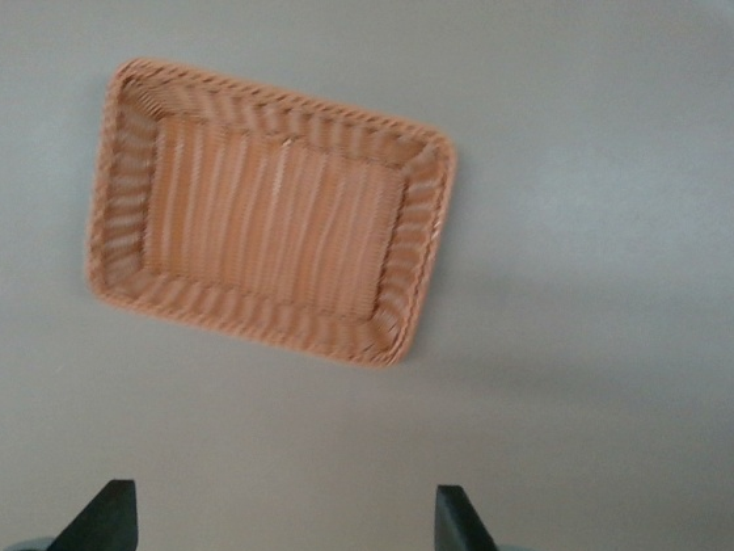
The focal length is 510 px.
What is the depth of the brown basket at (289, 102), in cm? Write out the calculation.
Actual span: about 34.5 cm
Opposite edges: (96, 172), (436, 256)
Span in the image = sqrt((436 - 96)^2 + (256 - 172)^2) = 350 px
Depth = focal length * actual span / span in the image = 510 * 34.5 / 350 = 50.3 cm
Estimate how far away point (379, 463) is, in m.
0.618
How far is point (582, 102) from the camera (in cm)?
53.2
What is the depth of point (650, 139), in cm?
53.7
